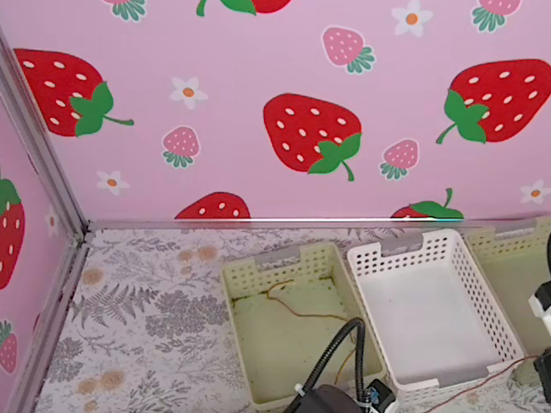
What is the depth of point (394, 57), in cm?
100.9
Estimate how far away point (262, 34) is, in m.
0.966
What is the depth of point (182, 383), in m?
1.010
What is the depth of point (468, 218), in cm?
128.6
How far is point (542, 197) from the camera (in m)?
1.227
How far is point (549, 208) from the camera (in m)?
1.249
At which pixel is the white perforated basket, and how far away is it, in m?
(428, 320), 1.066 m
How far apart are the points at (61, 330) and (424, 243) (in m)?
0.660
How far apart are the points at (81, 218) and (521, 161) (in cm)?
87.4
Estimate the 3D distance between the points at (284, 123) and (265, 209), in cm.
20.4
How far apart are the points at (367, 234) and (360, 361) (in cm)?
52.4
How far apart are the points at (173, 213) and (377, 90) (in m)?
0.487
